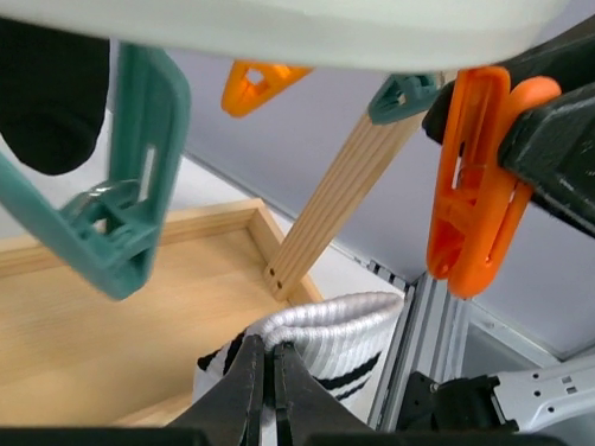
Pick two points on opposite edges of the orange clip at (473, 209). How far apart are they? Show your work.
True span ~ 5.4 cm
Opposite edges: (451, 291), (510, 80)
Span in the image = sqrt((510 - 451)**2 + (291 - 80)**2) = 219 px
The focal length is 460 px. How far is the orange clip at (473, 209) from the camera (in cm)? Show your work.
Distance from the camera = focal length * true span / span in the image = 460 * 5.4 / 219 = 11.3 cm
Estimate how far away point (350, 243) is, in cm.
77.1
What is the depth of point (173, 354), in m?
0.522
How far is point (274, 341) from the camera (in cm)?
13.5
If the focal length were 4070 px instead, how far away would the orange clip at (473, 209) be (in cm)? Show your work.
Distance from the camera = focal length * true span / span in the image = 4070 * 5.4 / 219 = 100.4 cm
